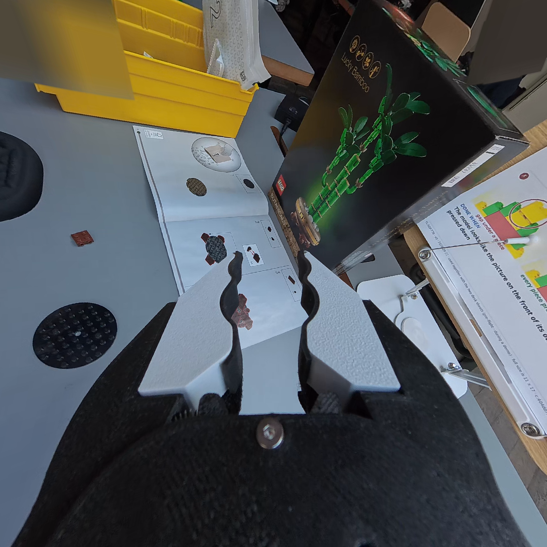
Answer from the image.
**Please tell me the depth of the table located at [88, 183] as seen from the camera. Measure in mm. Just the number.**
299

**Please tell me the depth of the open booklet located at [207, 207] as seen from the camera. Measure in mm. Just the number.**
346

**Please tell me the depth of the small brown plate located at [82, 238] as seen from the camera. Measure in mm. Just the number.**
264

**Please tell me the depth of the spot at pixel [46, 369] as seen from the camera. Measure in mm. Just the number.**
207

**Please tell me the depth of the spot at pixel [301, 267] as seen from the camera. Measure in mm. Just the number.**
130

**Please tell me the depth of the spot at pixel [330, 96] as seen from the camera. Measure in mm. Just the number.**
261

